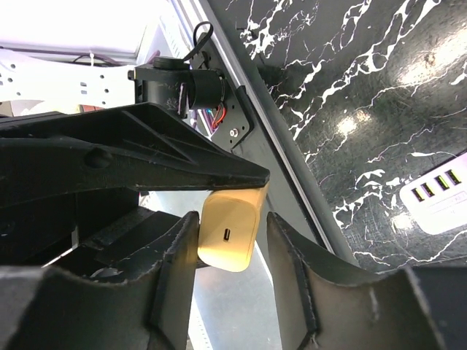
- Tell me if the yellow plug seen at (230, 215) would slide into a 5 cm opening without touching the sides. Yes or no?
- yes
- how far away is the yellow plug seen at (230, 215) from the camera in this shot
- around 0.133 m
